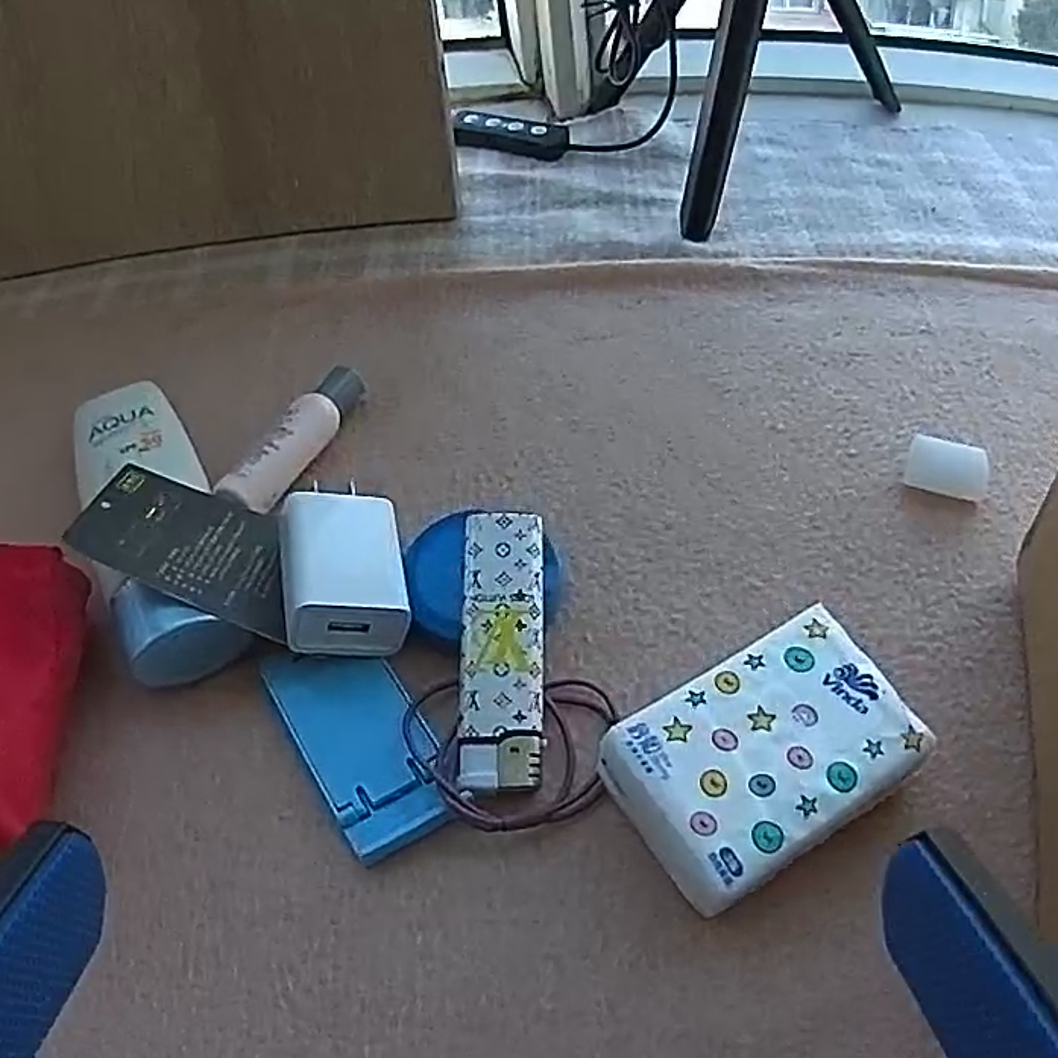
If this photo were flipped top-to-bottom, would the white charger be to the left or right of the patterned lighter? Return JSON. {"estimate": "left"}
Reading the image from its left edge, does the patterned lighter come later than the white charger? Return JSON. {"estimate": "yes"}
